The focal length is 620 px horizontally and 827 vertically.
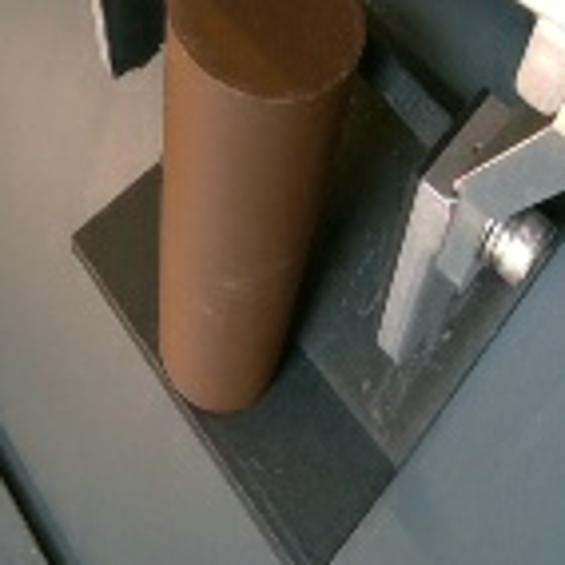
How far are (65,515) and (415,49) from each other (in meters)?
0.214

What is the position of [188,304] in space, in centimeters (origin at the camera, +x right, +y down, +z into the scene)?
(-2.5, 0.4, 16.1)

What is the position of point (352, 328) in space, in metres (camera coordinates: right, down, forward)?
(0.022, 0.011, 0.200)

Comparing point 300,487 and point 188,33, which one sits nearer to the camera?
point 188,33

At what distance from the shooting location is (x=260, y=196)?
0.129m

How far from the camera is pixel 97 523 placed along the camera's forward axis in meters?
0.272

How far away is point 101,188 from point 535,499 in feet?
0.595

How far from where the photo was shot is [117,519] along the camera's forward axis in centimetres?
26.6

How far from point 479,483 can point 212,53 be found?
13.1 centimetres

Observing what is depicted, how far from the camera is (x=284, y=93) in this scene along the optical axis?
0.374 feet

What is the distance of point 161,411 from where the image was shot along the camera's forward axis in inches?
9.82

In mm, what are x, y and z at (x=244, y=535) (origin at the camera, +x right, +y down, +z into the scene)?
(-14, 72, 234)

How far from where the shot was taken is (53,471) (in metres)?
0.284

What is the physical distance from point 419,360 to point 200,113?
3.96 inches

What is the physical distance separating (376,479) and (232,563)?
0.242ft

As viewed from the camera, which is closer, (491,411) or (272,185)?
(272,185)

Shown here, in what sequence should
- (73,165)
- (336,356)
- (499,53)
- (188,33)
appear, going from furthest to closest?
1. (73,165)
2. (336,356)
3. (499,53)
4. (188,33)

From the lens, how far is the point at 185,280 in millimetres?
156

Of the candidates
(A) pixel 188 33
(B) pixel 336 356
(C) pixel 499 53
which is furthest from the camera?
(B) pixel 336 356

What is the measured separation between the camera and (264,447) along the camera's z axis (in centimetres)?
19.4

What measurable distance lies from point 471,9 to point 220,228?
0.096 m

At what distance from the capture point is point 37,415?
28.6 cm
